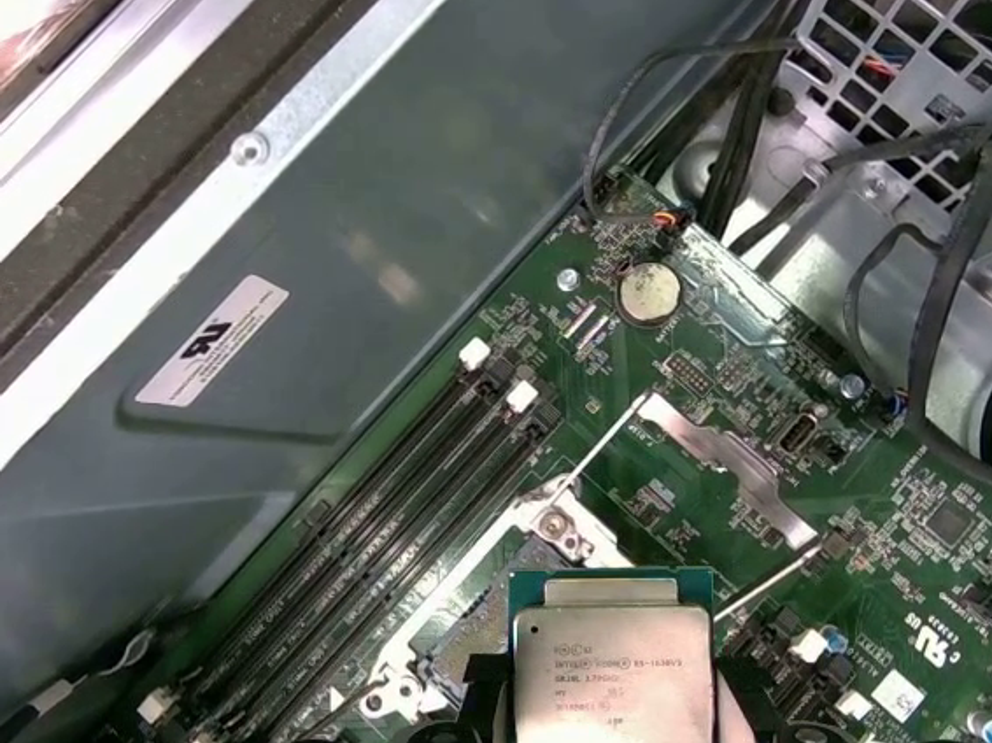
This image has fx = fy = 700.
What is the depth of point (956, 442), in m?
0.22
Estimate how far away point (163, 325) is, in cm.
11.0
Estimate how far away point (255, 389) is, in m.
0.15
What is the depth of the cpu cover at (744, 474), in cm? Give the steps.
Actual span ≈ 6.8 cm
Endpoints: (653, 396), (815, 535)
Span in the image = √((815 − 653)² + (535 − 396)²) = 213 px
Distance = focal length × actual span ÷ span in the image = 700 × 6.8 ÷ 213 = 22.3 cm
